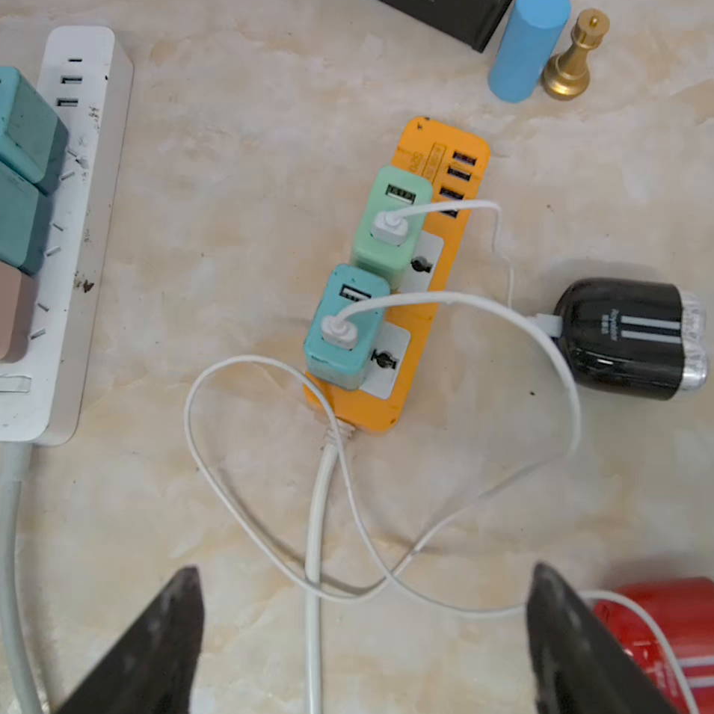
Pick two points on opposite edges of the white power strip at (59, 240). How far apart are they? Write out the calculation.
Actual size ≈ 22.7 cm
Edge pixels: (16, 441), (105, 27)
Apparent size = √((105 − 16)² + (441 − 27)²) = 423 px
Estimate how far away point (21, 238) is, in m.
0.243
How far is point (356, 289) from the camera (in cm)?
20.5
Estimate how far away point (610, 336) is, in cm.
24.9
